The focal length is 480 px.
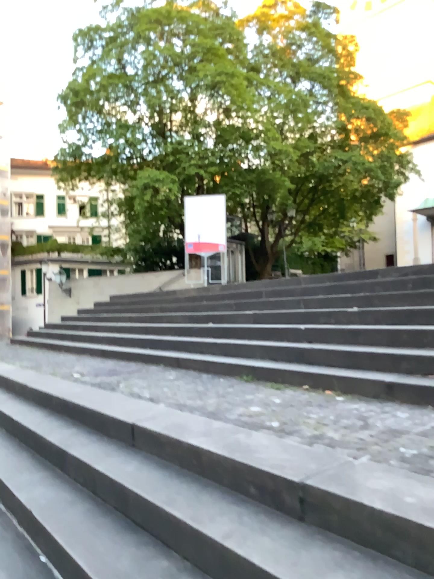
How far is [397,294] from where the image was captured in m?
4.37

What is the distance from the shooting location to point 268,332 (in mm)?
4949

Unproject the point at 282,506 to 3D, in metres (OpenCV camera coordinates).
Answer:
(0.25, 0.86, 1.83)

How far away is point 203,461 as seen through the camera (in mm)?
2211

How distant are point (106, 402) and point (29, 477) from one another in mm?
735

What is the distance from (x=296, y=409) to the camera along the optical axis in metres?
2.94

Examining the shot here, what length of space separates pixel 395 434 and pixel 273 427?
0.60 metres

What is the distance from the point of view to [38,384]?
4.12m

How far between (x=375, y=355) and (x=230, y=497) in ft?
6.78

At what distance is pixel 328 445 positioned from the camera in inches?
85.4

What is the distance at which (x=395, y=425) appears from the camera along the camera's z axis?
2.53m

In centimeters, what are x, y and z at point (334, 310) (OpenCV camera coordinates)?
(117, 26, 472)

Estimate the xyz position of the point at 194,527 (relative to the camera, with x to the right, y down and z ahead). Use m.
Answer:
(-0.08, 0.92, 1.81)

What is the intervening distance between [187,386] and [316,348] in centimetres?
128

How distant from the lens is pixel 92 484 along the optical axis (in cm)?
249

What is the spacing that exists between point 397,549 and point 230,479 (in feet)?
2.62

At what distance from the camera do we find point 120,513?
7.59 feet
